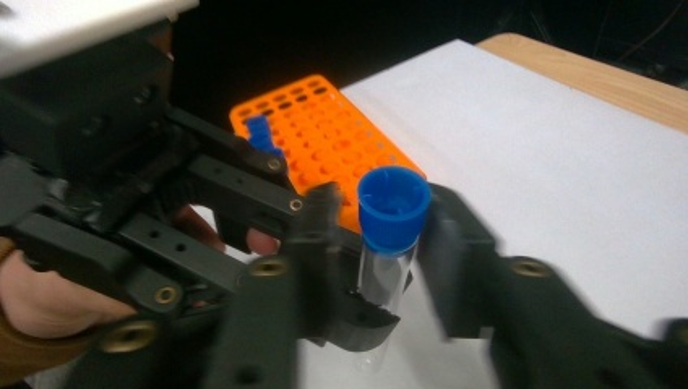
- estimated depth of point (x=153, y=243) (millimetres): 108
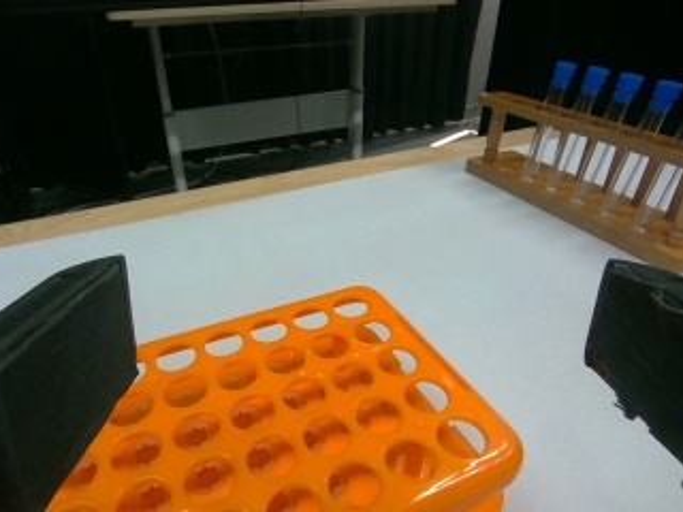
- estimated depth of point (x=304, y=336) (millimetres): 222
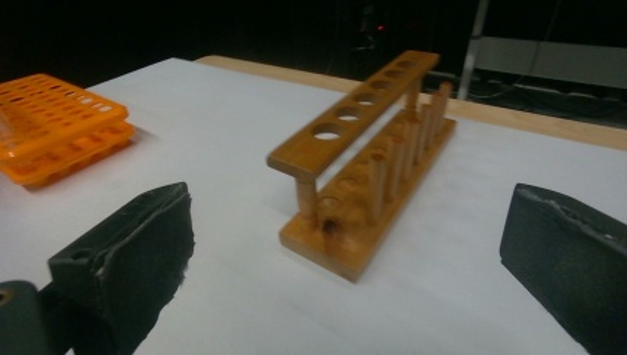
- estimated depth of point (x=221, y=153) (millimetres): 366
